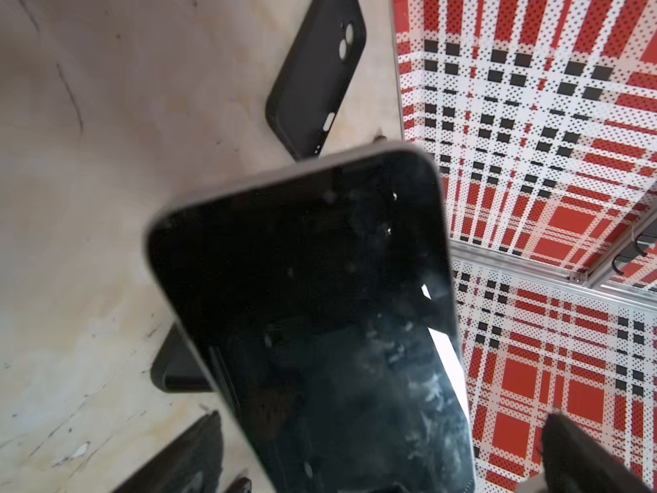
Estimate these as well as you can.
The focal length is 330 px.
Q1. depth of the black screen at pixel (312, 336)
(in inches) Round it.
A1. 4 inches.

Q2. Need the closer of the point at (461, 196) and the point at (290, 221) to the camera.
A2. The point at (290, 221).

Q3. Depth of the point at (519, 187) from the viewer in inches? Round it.
A3. 24 inches.

Q4. The point at (263, 195): less than 1 inch from camera?
A4. No.

Q5. Farther one, the point at (334, 240) or the point at (646, 74)?
A5. The point at (646, 74).

Q6. Estimate depth: the point at (15, 232). (in inches) Round it.
A6. 6 inches.

Q7. Determine the distance from the point at (646, 74) to the black screen at pixel (312, 336). (in inches) Round it.
A7. 21 inches.

